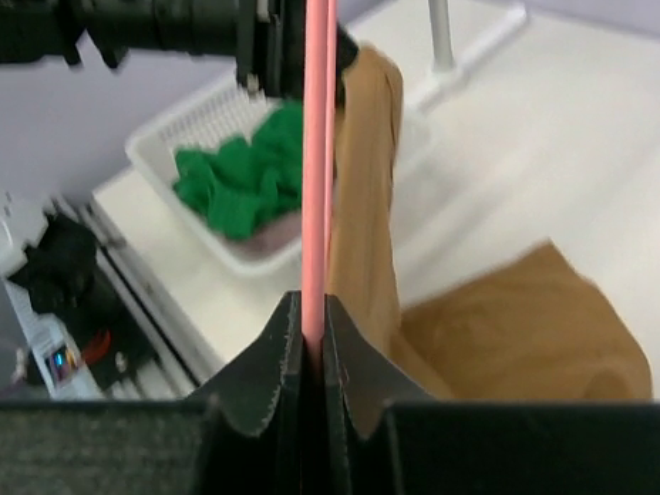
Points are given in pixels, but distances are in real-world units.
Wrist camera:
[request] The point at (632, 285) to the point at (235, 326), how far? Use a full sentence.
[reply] Measured point to point, the point at (632, 285) and the point at (235, 326) are 39.6 centimeters apart.
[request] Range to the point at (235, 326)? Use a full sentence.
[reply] Relative to the camera, the point at (235, 326) sits at a depth of 60.6 centimeters.
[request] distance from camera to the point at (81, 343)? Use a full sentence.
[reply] The camera sees the point at (81, 343) at a depth of 63.0 centimeters.
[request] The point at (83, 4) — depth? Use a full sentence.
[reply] The point at (83, 4) lies at roughly 34.2 centimeters from the camera.
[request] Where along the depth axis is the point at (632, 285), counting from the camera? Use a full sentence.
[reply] The point at (632, 285) appears at a camera distance of 51.9 centimeters.
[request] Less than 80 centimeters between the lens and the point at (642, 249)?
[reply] yes
